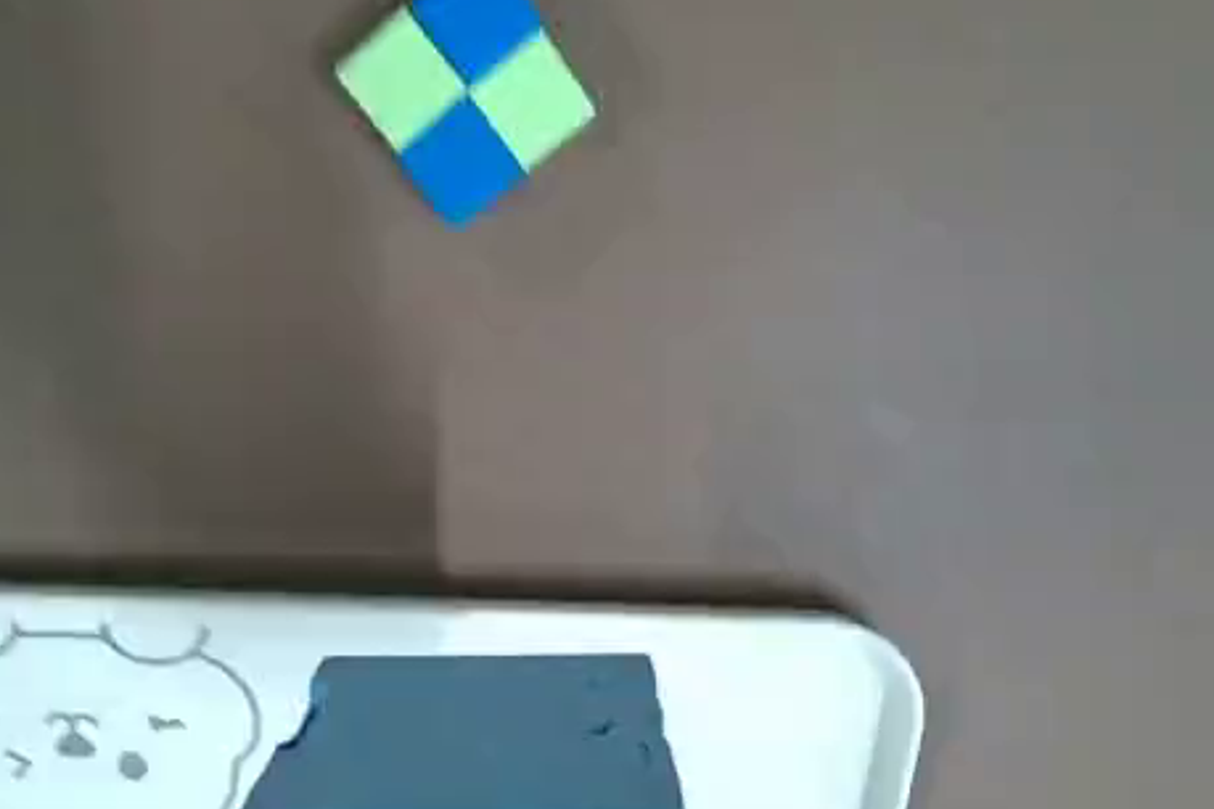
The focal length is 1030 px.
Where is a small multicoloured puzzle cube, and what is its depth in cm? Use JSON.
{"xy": [466, 85], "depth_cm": 21.2}
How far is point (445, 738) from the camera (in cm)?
14.6
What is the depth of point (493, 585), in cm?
27.1
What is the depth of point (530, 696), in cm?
16.1
